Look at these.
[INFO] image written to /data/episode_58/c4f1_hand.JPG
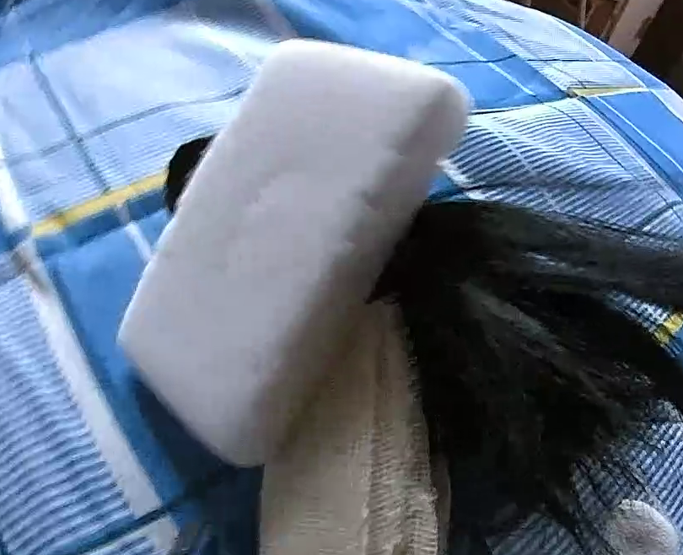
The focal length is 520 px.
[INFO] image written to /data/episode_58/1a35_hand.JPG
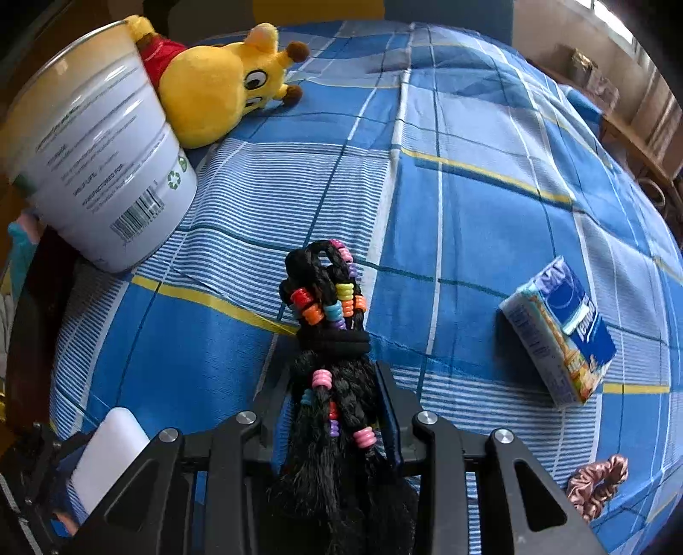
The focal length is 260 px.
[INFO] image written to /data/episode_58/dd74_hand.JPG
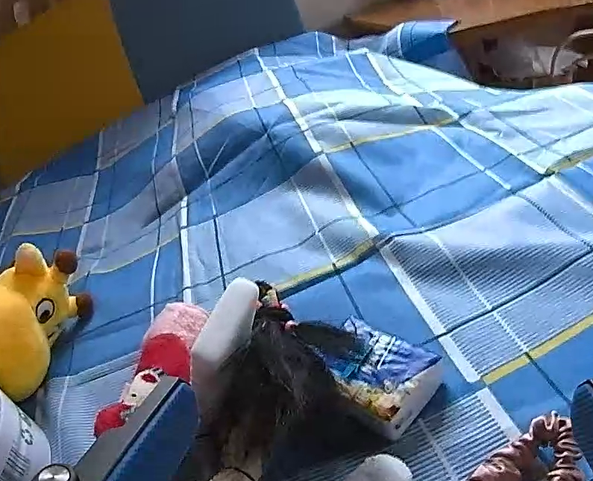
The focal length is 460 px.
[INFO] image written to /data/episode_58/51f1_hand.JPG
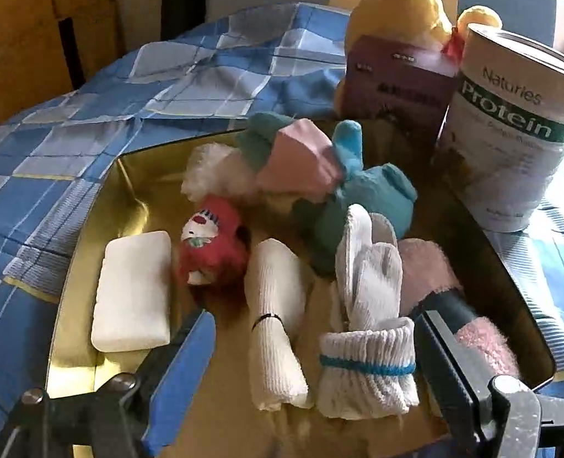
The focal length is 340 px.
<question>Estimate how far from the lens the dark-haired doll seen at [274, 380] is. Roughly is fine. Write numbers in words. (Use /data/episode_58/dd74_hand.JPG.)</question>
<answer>nine inches</answer>
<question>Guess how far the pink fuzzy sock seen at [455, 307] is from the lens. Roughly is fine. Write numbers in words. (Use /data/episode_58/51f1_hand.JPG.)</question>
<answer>seven inches</answer>
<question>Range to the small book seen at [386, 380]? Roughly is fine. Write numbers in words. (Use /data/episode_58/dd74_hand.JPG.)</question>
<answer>ten inches</answer>
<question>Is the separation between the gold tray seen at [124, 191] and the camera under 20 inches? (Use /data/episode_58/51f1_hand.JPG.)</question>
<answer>yes</answer>
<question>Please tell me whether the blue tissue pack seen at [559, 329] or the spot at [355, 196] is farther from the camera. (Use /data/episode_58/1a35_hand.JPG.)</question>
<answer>the spot at [355, 196]</answer>
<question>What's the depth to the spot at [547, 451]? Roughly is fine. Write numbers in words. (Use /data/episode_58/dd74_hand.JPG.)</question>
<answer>eight inches</answer>
